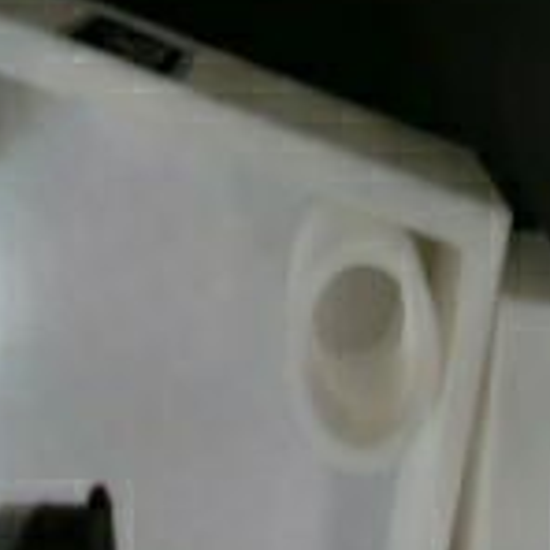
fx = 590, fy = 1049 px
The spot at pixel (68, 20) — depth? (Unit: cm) 13.0 cm
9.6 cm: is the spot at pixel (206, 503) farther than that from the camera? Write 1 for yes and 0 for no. 1
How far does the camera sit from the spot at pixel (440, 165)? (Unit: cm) 13.2 cm
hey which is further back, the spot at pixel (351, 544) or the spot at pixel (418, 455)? The spot at pixel (351, 544)
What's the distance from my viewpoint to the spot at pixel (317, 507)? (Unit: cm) 16.8 cm
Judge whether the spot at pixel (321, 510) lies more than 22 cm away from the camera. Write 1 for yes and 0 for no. 0
